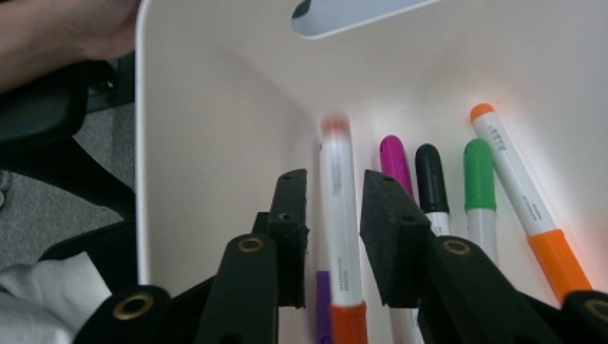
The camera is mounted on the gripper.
**Question:** Estimate the camera's range to the black-capped marker at 432,175. Report lengths in millimeters.
**Answer:** 190 mm

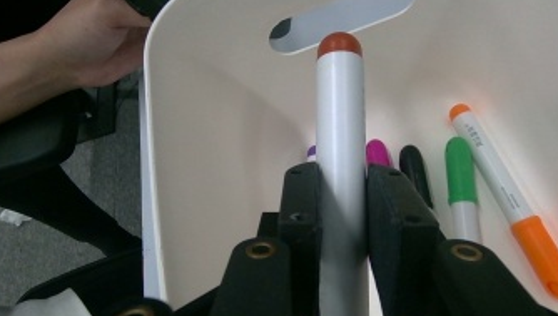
**Question:** Estimate the camera's range to the orange marker at 513,208. Report lengths in millimeters.
**Answer:** 202 mm

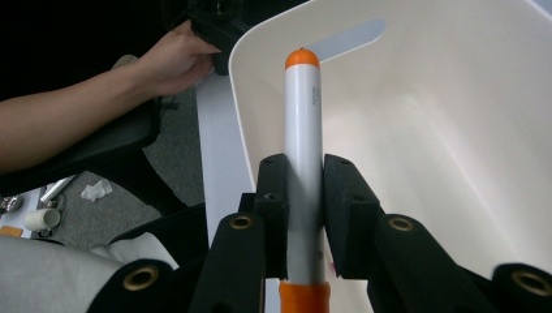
**Question:** Estimate the camera's range to the marker at 302,149. Report lengths in millimeters.
**Answer:** 101 mm

